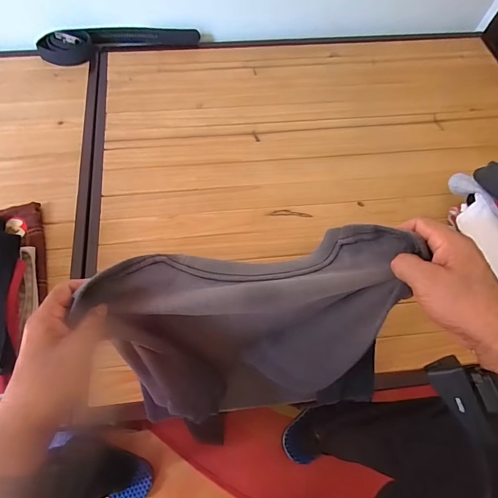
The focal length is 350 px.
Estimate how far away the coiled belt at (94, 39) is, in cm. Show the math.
Edge pixels: (36, 48), (200, 39)
Actual span ≈ 37.5 cm
Span in the image = √((200 - 36)² + (48 - 39)²) = 164 px
Depth = focal length · actual span / span in the image = 350 · 37.5 / 164 = 80.0 cm
